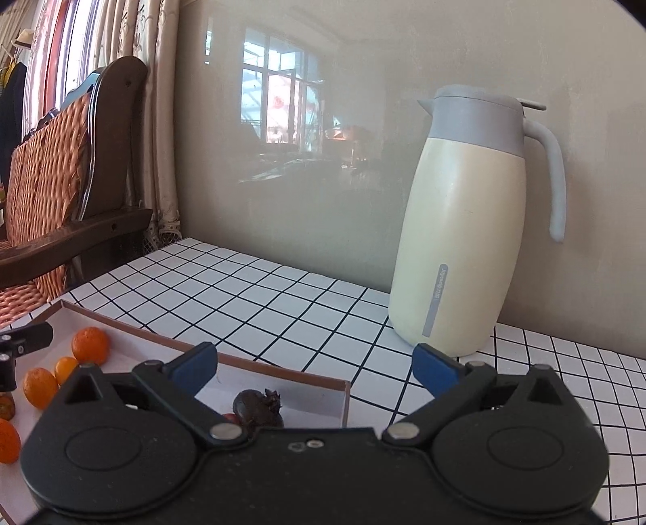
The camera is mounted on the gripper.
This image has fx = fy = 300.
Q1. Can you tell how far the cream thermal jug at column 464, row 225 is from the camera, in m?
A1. 0.245 m

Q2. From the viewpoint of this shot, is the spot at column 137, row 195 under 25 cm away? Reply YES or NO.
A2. NO

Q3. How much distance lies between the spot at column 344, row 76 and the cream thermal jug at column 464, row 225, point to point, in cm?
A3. 29.1 cm

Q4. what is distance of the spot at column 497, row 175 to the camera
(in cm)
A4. 22.1 cm

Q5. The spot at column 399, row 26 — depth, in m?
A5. 0.303 m

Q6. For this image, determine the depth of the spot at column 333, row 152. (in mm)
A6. 426 mm

